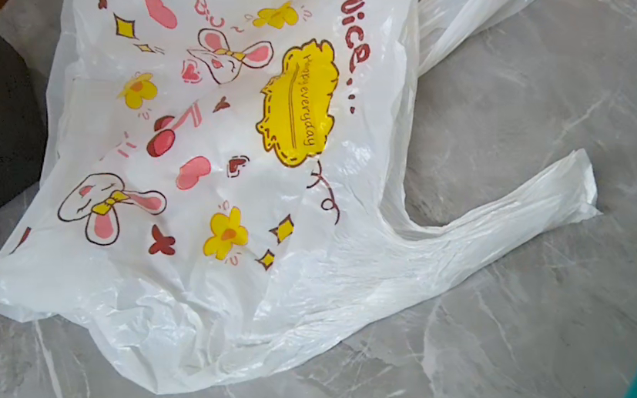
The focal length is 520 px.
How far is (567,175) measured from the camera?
27.2 cm

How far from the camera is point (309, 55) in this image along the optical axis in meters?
0.418

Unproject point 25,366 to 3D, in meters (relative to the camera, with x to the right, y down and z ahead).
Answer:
(-0.207, 0.117, 0.426)

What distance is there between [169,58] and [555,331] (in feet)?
1.204

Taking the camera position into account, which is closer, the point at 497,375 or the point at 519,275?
the point at 497,375

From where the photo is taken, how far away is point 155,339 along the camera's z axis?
0.373 m

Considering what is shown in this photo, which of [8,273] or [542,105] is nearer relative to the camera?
[542,105]

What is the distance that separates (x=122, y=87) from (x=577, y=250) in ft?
1.293

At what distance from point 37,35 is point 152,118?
28.5 cm

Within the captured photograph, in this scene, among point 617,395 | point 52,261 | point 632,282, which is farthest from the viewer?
point 52,261

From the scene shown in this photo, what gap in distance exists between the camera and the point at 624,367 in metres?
0.247

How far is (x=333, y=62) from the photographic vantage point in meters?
0.410

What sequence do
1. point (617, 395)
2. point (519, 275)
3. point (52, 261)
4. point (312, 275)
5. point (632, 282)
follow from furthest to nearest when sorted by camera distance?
point (52, 261) → point (312, 275) → point (519, 275) → point (632, 282) → point (617, 395)

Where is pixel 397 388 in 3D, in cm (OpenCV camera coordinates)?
(4.8, 10.5, 29.7)

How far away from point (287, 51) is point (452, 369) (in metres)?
0.257

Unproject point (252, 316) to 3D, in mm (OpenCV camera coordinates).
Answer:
(-40, 73, 356)

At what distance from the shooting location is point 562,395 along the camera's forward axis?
25.4cm

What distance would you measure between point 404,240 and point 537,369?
108 millimetres

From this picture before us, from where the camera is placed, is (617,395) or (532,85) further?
(532,85)

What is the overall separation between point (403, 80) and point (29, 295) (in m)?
0.293

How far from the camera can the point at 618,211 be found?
29.0 cm

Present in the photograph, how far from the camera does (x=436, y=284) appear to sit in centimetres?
30.3

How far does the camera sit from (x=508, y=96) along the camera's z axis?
36.6cm
